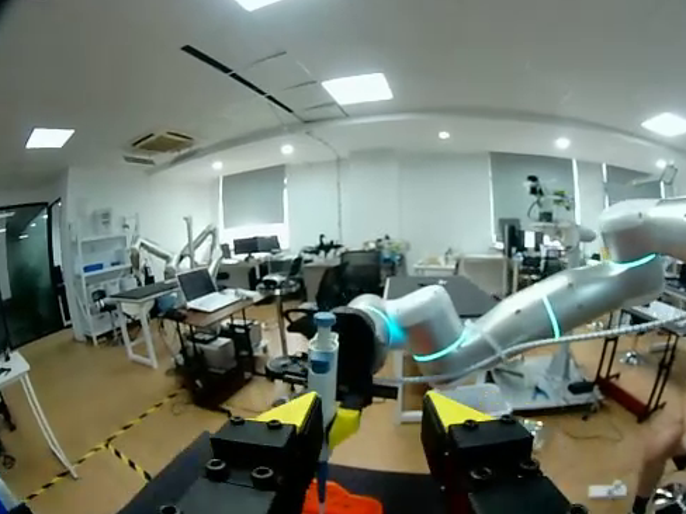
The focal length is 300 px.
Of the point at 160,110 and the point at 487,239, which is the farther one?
the point at 487,239

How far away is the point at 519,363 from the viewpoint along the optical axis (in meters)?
1.95

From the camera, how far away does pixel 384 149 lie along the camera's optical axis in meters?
4.86

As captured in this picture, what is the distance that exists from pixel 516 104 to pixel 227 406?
13.188ft

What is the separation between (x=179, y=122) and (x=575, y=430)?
181.37 inches

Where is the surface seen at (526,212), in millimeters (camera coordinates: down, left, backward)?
(-820, -3078, -4351)

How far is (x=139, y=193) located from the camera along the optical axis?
4.22 metres

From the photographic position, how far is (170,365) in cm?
253.8

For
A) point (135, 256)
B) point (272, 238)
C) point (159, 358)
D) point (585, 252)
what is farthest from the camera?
point (272, 238)

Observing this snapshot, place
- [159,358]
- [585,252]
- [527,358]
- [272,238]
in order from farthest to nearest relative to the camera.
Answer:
[272,238] > [585,252] > [159,358] > [527,358]

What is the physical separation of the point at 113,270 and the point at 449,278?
14.776 ft

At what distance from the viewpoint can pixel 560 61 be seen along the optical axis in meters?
1.52

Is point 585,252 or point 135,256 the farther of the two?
point 585,252

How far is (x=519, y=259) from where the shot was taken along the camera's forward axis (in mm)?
3891

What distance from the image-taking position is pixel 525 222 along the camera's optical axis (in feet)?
14.32

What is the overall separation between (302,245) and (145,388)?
389.0cm

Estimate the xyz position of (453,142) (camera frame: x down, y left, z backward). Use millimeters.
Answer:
(-1801, -1650, -4142)

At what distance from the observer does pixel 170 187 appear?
193.37 inches

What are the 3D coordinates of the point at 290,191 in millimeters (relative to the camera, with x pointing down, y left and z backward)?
(-1248, 1009, -5543)

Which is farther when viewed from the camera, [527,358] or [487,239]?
[487,239]

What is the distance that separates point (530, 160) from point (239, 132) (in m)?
4.64

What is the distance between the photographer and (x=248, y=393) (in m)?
2.10

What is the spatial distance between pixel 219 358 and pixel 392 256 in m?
2.45
